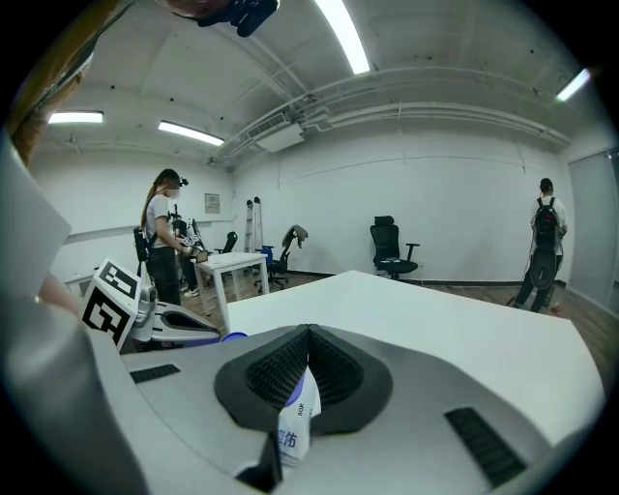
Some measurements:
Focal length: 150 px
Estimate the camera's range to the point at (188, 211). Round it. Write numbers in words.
two hundred eighty-three centimetres

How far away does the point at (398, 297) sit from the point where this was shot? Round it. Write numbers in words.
forty-four centimetres

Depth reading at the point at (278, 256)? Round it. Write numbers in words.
three hundred forty centimetres

